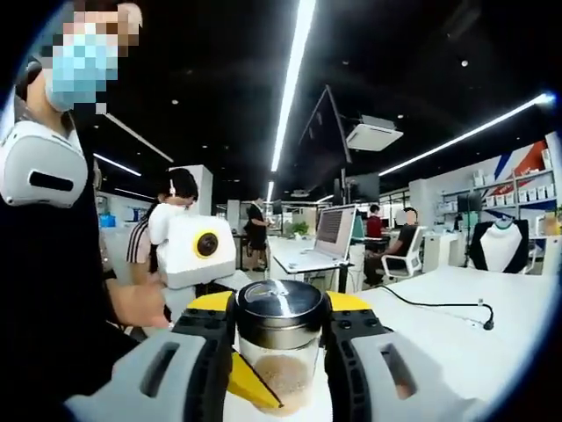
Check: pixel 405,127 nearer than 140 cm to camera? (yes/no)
No

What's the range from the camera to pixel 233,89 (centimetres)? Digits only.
228.7

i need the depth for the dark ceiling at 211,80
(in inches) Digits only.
80.2

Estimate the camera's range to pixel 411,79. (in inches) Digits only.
63.7

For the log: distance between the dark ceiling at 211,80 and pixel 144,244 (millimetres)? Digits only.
2508

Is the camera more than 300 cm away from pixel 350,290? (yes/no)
No

